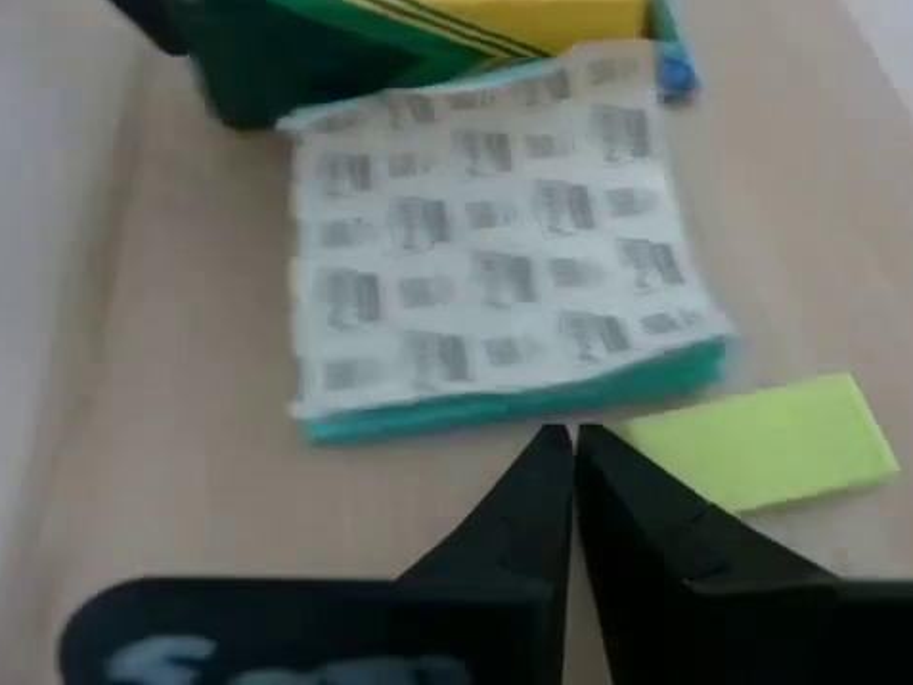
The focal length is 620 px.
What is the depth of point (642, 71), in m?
0.135
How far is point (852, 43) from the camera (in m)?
0.152
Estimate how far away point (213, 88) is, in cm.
13.1
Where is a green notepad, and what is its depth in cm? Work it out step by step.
Location: (781, 444)
Endpoints: (746, 397), (770, 503)
Span in pixels = sqrt((770 - 746)^2 + (503 - 397)^2) = 109 px
Real span: about 1.8 cm
Distance = focal length * real span / span in pixels = 620 * 1.8 / 109 = 10.2 cm
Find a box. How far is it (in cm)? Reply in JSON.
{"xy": [288, 52], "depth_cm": 12.5}
